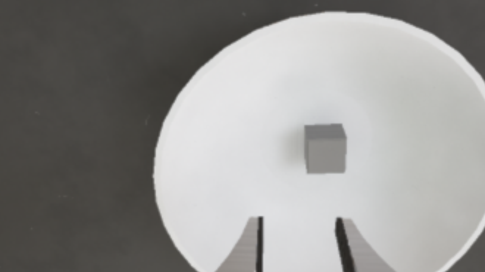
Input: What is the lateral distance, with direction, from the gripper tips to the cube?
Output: 21 millimeters right
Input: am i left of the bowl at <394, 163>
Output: yes
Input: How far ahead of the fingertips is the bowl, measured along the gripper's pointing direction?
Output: 123 millimeters
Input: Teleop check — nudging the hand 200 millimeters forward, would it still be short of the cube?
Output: no
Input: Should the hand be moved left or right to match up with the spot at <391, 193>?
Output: right
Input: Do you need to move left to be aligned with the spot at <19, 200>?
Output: yes
